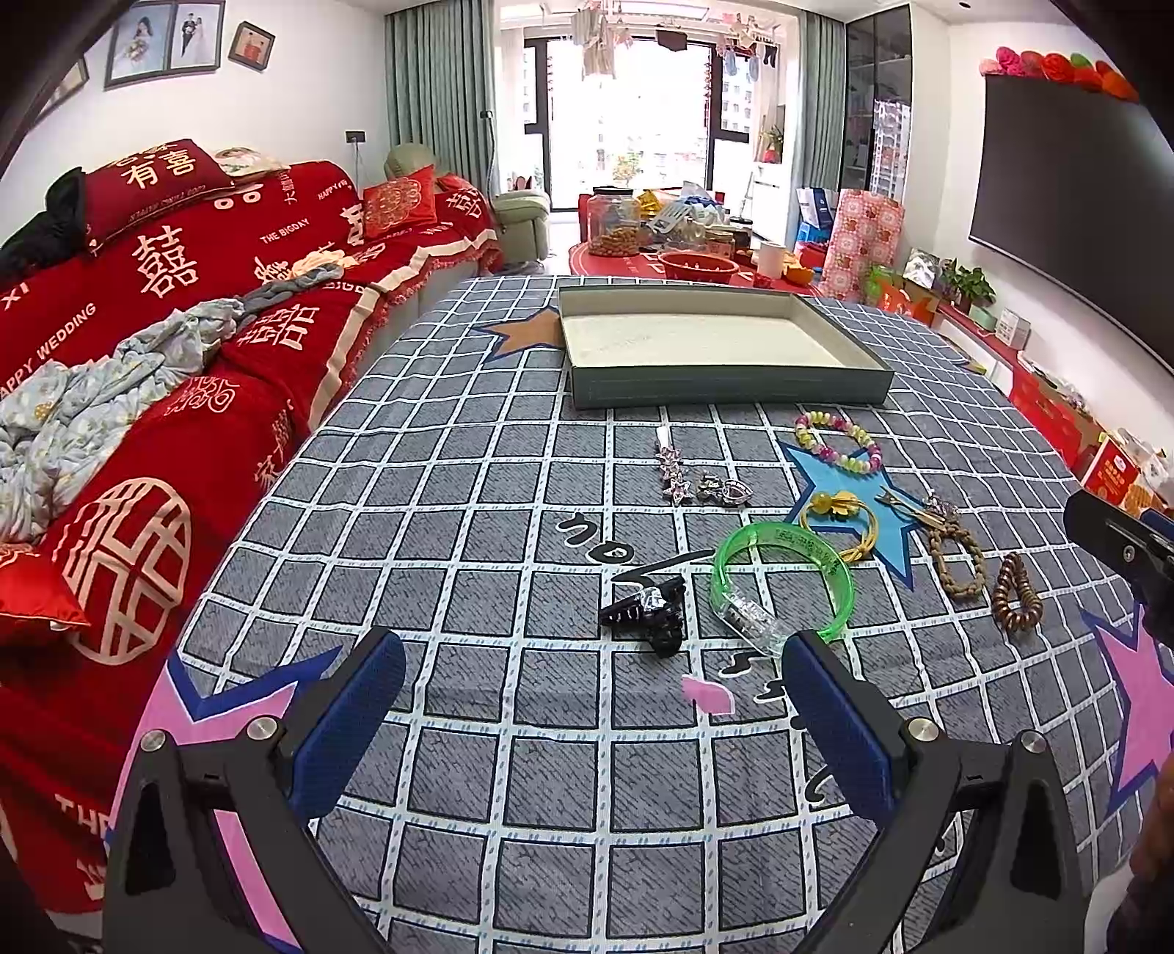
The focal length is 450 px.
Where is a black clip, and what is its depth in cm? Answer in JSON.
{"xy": [654, 607], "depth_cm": 18.8}
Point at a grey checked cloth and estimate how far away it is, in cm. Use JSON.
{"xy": [540, 793], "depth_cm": 14.3}
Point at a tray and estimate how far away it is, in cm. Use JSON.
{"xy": [637, 343], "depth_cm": 41.3}
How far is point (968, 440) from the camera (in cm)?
31.7
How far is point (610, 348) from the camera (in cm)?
40.3
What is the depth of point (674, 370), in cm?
30.6
